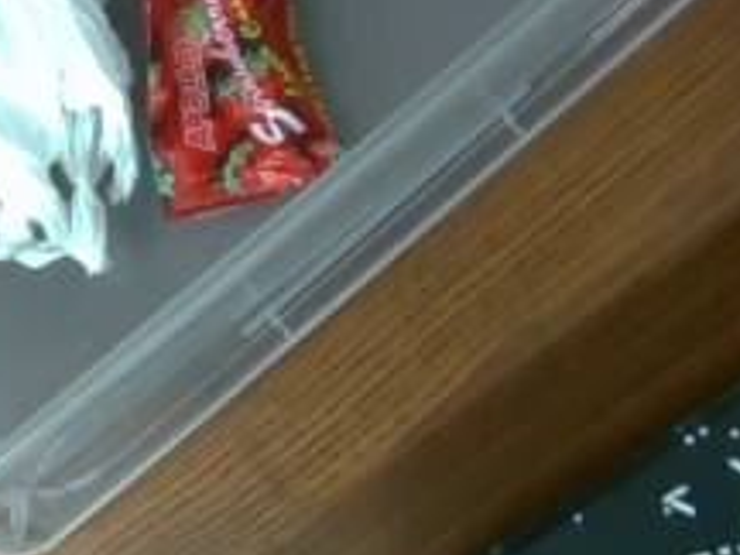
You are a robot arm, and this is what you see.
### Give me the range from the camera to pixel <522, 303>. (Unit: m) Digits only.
0.320

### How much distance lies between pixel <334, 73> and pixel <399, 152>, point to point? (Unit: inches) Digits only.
4.1

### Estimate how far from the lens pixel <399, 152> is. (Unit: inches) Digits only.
9.1

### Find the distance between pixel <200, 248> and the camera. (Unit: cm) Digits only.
32.9

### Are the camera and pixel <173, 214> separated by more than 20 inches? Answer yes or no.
no

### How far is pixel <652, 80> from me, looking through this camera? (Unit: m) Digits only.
0.322

